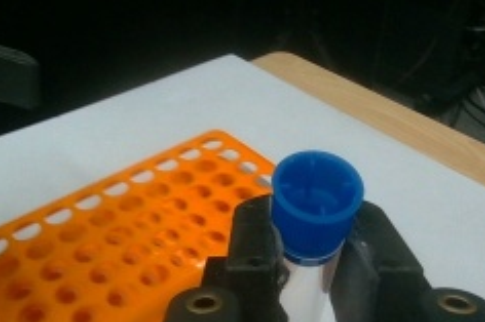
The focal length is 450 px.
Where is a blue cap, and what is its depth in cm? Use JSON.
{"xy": [317, 181], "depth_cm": 7.2}
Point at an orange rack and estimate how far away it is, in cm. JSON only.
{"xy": [81, 267], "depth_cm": 27.8}
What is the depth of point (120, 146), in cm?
45.6
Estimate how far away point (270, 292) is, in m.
0.071
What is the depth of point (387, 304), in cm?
7.2
